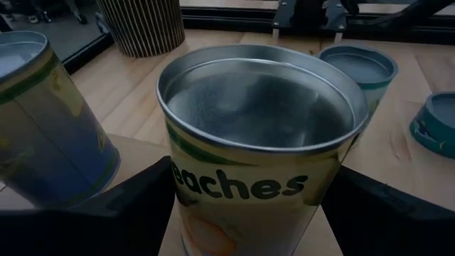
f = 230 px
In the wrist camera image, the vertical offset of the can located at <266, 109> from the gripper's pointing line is 1 inch up.
